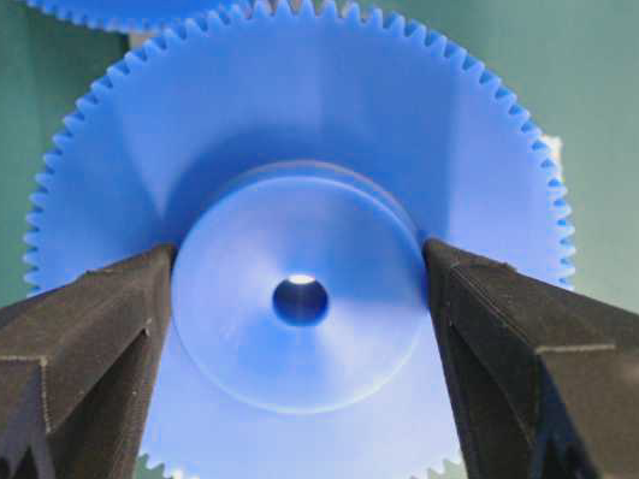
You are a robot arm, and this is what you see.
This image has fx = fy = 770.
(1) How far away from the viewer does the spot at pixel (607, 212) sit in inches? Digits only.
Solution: 11.6
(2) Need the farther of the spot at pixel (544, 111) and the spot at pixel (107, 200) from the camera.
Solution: spot at pixel (544, 111)
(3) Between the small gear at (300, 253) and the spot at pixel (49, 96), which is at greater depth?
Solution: spot at pixel (49, 96)
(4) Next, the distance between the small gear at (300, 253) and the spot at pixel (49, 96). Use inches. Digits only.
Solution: 6.9
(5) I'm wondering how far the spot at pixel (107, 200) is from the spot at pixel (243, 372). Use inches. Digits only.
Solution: 1.9
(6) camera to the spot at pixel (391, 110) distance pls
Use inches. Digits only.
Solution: 6.3
